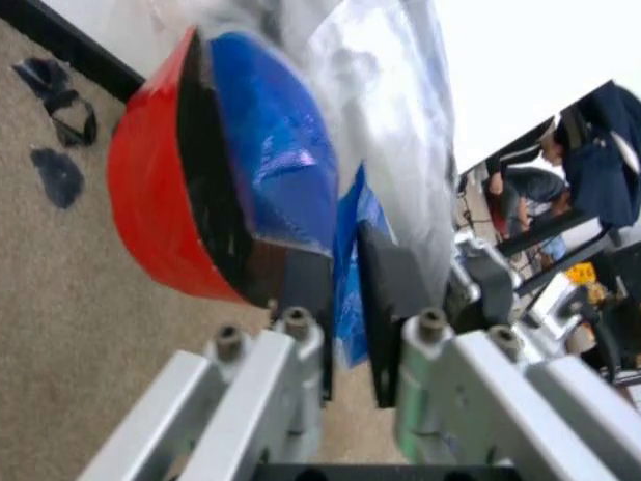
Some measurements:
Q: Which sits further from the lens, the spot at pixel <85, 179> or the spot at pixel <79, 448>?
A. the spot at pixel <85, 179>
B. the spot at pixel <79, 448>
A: A.
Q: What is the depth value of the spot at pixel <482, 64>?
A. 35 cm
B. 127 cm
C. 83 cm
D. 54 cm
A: D.
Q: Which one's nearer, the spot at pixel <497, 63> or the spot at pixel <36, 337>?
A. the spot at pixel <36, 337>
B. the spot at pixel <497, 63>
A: A.
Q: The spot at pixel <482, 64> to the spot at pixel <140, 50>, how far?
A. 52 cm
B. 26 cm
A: A.
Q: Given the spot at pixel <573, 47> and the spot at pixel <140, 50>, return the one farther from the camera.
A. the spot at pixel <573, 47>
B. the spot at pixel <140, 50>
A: A.
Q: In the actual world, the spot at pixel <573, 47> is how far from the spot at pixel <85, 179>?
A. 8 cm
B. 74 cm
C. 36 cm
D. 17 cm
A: B.
